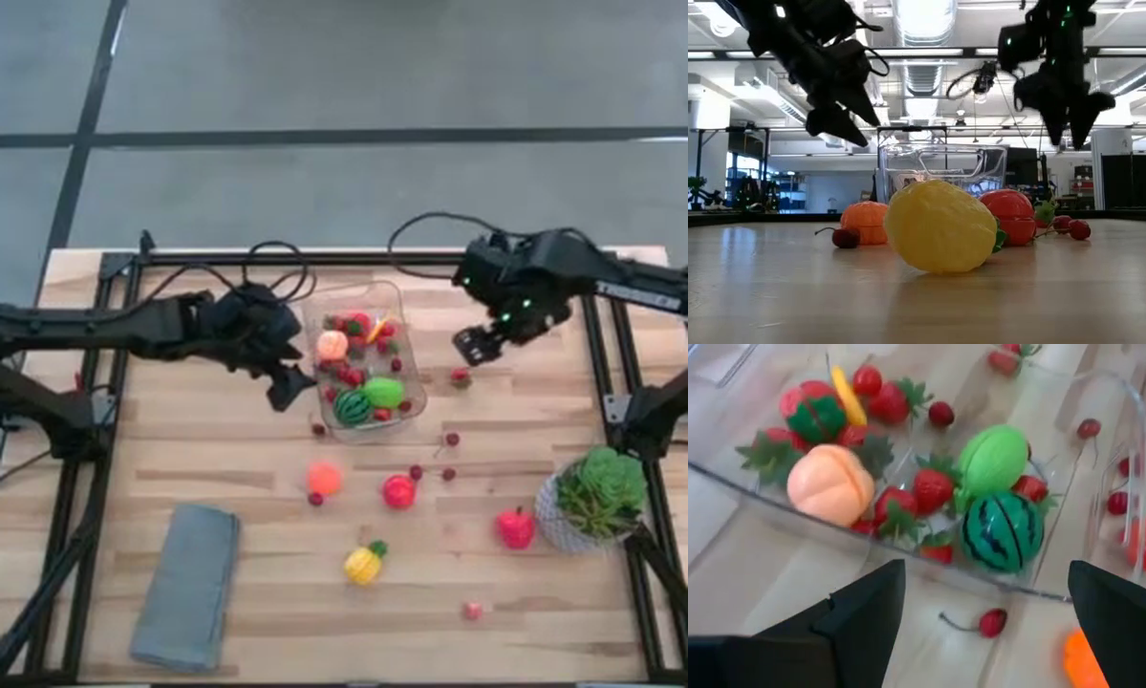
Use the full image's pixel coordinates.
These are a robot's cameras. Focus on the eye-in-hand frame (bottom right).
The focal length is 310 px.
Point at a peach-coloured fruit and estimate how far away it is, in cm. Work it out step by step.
Position in the image: (829, 485)
Edges: (819, 517), (845, 448)
Apparent size = √((845 - 819)² + (517 - 448)²) = 74 px
Real size ≈ 4.8 cm
Depth = focal length · real size / apparent size = 310 · 4.8 / 74 = 20.1 cm
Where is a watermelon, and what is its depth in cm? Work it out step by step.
Position in the image: (1002, 531)
Edges: (1002, 491), (1002, 572)
Apparent size = 572 - 491 = 81 px
Real size ≈ 5.6 cm
Depth = focal length · real size / apparent size = 310 · 5.6 / 81 = 21.4 cm
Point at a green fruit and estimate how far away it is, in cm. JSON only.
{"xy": [991, 459], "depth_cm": 23.8}
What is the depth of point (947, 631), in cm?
23.1
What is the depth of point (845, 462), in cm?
20.1
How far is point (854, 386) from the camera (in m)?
0.256
